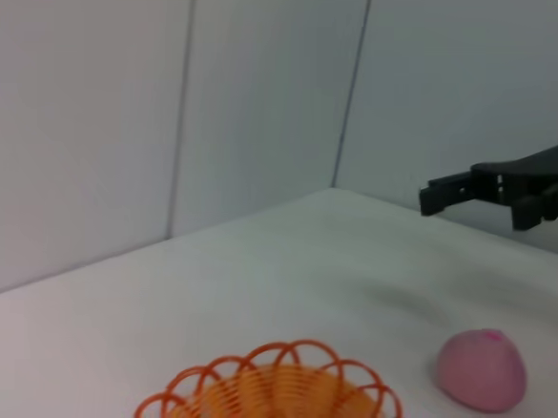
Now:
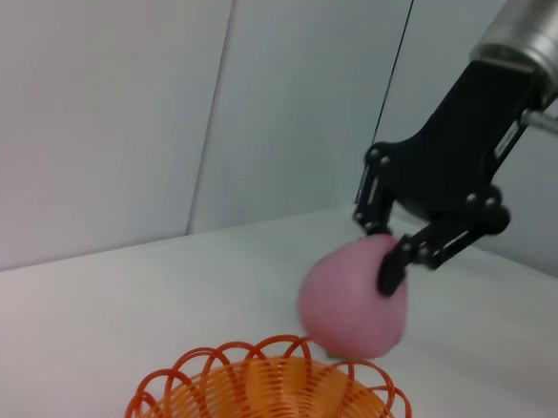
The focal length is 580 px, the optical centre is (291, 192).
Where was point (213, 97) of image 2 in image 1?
[183, 98]
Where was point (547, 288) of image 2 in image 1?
[524, 259]
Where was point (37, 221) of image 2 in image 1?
[15, 242]
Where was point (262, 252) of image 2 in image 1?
[245, 248]
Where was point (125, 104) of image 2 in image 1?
[94, 115]
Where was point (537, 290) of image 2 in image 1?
[515, 261]
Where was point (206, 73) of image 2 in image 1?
[174, 75]
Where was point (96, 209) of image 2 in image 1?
[74, 223]
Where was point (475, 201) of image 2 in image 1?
moved
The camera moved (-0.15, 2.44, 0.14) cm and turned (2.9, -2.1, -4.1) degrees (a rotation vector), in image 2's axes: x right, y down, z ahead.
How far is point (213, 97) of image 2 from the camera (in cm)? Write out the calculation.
Same point in image 1: (183, 98)
Lens distortion: small
With the camera's turn undone = (183, 98) rotated by (-2.9, 2.1, 4.1) degrees = (211, 122)
Shift in y = 122 − 97 = 25 px
Pixels from centre = 122 − 192 = -70 px
Depth = (focal length × move down − pixels from centre × move ahead) ÷ shift = (580 × 2.44 − (-70) × 0.14) ÷ 25 = (1415.2 − (-9.8)) ÷ 25 = 1425 ÷ 25 = 57.0 cm
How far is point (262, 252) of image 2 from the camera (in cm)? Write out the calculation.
Same point in image 1: (245, 248)
Lens distortion: small
With the camera's turn undone = (245, 248) rotated by (-2.9, 2.1, 4.1) degrees = (261, 275)
Shift in y = 275 − 252 = 23 px
Pixels from centre = 275 − 192 = 83 px
Depth = (focal length × move down − pixels from centre × move ahead) ÷ shift = (580 × 2.44 − 83 × 0.14) ÷ 23 = (1415.2 − 11.62) ÷ 23 = 1403.58 ÷ 23 = 61.0 cm
